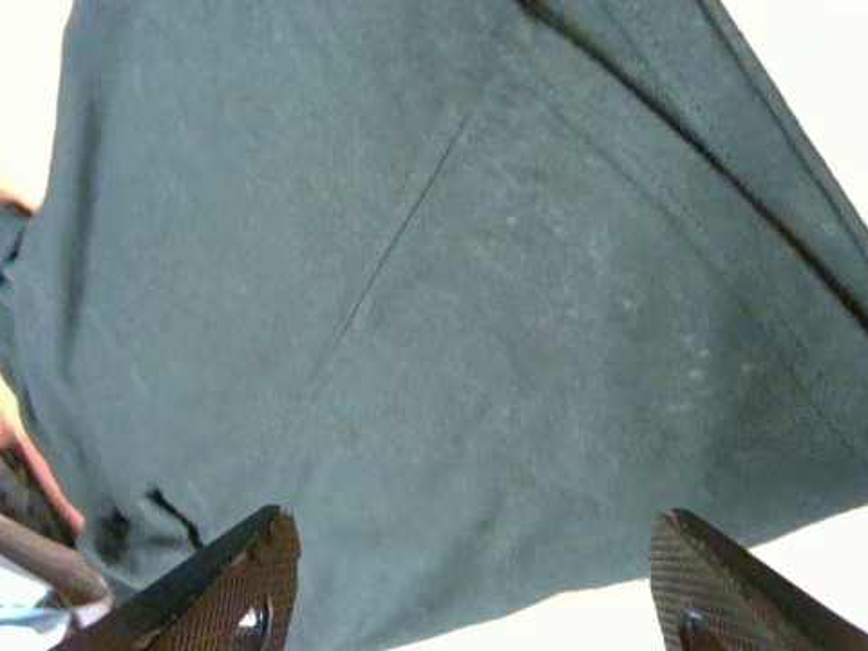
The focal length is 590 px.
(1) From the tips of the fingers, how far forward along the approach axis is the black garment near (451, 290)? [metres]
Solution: Roughly 0.119 m.
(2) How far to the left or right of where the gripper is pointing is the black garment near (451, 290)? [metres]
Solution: 0.008 m to the left.
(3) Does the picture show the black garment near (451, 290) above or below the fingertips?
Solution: Above.
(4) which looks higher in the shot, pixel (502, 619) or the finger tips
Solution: The finger tips.
